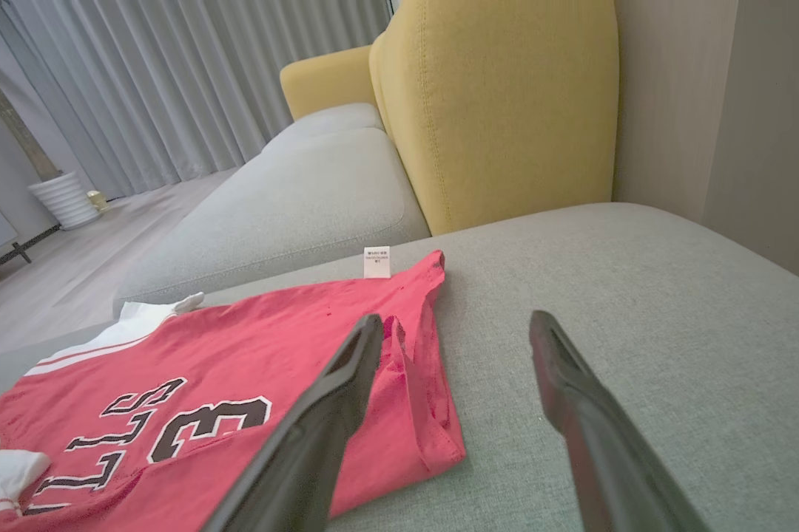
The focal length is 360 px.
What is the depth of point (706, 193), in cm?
45.2
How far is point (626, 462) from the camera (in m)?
0.06
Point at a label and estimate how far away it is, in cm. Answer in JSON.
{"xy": [376, 253], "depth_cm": 35.9}
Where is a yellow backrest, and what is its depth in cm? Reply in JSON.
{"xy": [495, 71], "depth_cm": 46.5}
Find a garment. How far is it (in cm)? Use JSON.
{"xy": [149, 411], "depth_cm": 25.4}
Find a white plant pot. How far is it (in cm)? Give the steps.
Location: (61, 194)
Opposite edges: (50, 210), (82, 189)
Apparent size = sqrt((82 - 50)^2 + (210 - 189)^2) = 38 px
True size: about 27.2 cm
Depth = focal length * true size / apparent size = 360 * 27.2 / 38 = 257.7 cm
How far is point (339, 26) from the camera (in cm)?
304.2
